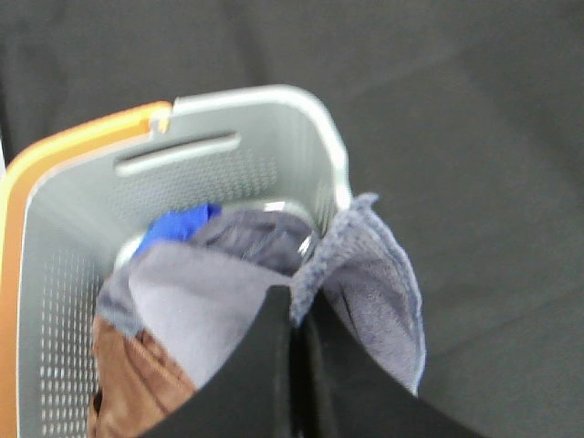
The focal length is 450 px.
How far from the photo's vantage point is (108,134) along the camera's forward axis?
0.353 metres

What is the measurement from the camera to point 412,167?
53.9cm

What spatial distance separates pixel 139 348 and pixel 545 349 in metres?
0.397

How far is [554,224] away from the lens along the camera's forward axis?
1.660 feet

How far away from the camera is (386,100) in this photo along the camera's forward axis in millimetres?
573

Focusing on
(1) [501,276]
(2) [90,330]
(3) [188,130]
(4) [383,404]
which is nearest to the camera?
(4) [383,404]

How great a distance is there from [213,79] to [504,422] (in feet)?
1.676

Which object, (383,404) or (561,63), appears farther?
(561,63)

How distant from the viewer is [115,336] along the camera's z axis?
40.8cm

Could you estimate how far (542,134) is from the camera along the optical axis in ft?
1.794

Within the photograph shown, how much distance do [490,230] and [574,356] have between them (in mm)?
147

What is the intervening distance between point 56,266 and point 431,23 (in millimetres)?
539

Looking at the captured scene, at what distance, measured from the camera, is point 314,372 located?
79 millimetres

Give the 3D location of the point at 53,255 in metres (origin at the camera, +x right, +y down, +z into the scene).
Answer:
(-0.204, 0.049, 0.392)

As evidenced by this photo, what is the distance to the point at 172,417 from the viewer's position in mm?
64

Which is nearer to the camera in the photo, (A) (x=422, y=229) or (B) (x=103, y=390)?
(B) (x=103, y=390)

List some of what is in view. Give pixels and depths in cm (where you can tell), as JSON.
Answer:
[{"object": "basket", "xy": [228, 119], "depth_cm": 36.5}, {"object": "blue cloth", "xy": [178, 224], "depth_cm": 45.9}, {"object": "brown cloth", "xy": [137, 374], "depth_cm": 39.9}, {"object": "orange band", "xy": [55, 154]}]

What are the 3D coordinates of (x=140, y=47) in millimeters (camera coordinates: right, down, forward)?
(-206, -208, 622)
